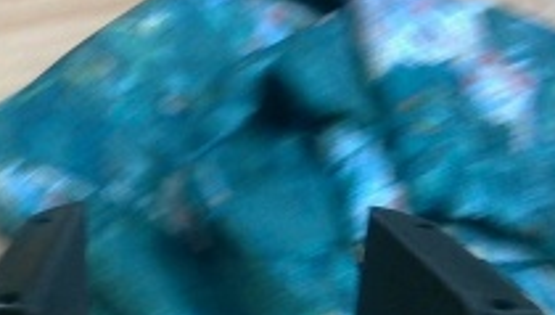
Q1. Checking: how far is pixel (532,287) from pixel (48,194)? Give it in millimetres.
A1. Best guess: 165 mm.

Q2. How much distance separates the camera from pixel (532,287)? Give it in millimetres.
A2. Its depth is about 213 mm.

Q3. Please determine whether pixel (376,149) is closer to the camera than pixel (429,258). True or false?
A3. False.

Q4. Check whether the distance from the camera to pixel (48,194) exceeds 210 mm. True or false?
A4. False.

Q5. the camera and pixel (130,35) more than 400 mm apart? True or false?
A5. False.

